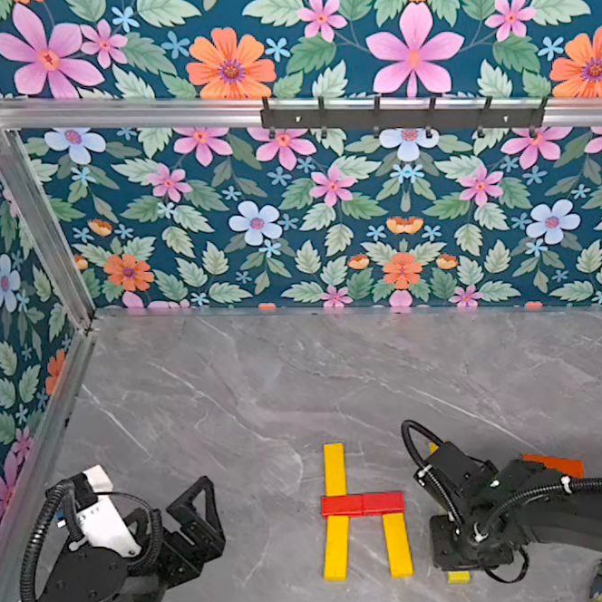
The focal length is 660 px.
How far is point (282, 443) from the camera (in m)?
1.05
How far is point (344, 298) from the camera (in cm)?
124.7
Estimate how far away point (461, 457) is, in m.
0.76
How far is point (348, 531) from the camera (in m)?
0.94
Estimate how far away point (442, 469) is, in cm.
74.8
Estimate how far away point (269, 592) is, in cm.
90.4
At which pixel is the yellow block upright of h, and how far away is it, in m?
(334, 456), 1.021 m
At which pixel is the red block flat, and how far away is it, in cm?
(332, 506), 98.2 cm
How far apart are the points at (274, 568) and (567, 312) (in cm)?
70.4
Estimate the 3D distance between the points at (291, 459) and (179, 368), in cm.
27.2
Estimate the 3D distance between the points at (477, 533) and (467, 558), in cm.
15.6
